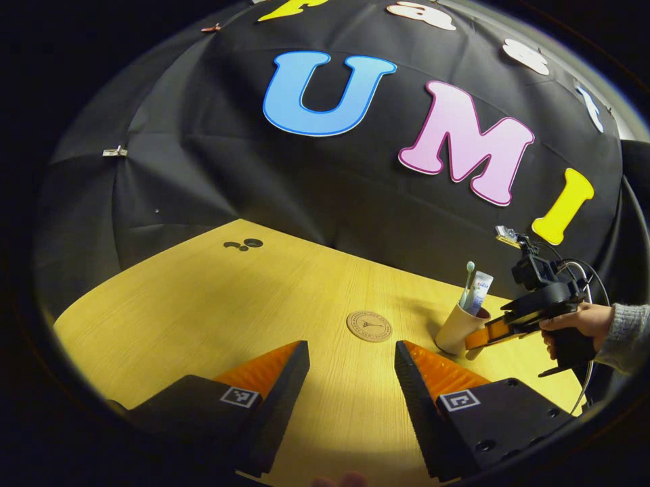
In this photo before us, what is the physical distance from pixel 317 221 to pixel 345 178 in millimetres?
167

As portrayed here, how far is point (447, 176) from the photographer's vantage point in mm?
460

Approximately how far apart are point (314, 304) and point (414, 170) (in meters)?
0.419

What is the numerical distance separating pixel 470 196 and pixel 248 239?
612 millimetres

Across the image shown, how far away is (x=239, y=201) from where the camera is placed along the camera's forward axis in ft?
2.041

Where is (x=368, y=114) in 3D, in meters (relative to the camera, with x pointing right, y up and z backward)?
(0.092, 0.352, -0.426)

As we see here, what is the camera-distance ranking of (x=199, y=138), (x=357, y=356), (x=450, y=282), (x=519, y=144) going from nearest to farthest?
1. (x=357, y=356)
2. (x=519, y=144)
3. (x=199, y=138)
4. (x=450, y=282)

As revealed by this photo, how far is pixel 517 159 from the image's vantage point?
1.254ft

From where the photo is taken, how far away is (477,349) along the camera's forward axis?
0.258 metres

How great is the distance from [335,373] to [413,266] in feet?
1.542

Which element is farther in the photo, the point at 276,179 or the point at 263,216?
the point at 263,216

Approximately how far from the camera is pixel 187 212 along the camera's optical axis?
59.0 cm

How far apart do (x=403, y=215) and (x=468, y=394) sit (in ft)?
1.747

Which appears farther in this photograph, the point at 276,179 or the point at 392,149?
the point at 276,179

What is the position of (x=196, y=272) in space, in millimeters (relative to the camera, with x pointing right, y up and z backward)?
(-251, -61, -363)

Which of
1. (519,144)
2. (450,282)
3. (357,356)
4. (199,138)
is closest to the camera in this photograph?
(357,356)

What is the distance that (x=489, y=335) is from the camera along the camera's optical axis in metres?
0.230

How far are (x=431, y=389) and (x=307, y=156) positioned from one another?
55.6cm

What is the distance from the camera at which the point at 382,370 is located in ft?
0.850

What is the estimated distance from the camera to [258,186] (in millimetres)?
584

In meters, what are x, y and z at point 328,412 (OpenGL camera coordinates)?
(-0.005, -0.221, -0.179)

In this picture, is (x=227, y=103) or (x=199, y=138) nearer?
(x=227, y=103)

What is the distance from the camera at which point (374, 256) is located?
0.639 metres
